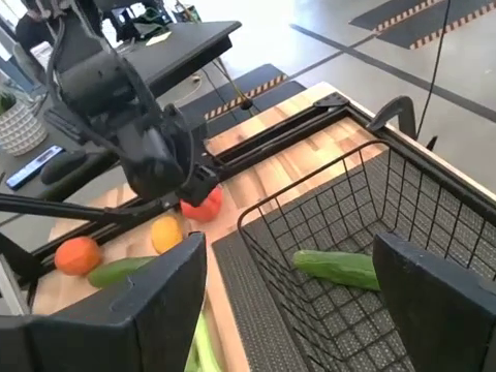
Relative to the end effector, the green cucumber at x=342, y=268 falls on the right.
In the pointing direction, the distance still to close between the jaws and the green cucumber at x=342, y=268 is 0.269 meters.
